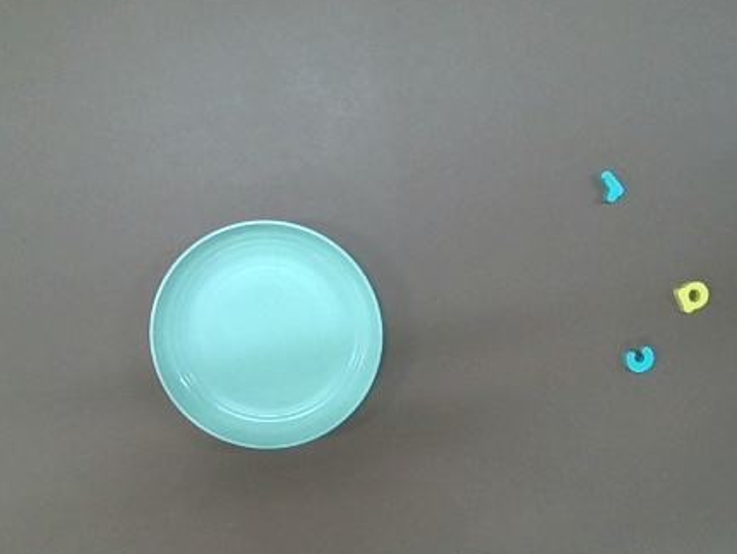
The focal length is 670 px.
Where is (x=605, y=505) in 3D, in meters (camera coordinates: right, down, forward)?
(0.221, 0.214, 0.628)

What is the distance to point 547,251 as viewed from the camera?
1.963 ft

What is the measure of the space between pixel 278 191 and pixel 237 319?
0.116m

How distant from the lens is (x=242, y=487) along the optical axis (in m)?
0.592

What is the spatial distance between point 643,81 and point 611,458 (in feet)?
1.092

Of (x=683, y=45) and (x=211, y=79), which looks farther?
(x=683, y=45)

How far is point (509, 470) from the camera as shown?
2.020 feet

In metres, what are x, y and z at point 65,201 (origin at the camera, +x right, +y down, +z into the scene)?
(-0.260, -0.065, 0.552)

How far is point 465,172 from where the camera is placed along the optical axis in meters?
0.584

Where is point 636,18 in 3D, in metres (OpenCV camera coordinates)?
(0.219, -0.212, 0.586)

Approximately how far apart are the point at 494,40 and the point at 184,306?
0.342 meters

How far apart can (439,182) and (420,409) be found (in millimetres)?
201

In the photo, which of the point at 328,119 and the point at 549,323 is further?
the point at 549,323

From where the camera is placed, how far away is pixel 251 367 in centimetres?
57.6

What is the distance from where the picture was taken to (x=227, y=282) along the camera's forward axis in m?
0.568

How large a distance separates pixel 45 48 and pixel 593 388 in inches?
21.97

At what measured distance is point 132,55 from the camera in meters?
0.547

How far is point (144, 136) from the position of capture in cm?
55.4

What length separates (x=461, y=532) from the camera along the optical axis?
61.7cm

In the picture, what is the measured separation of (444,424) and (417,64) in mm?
313
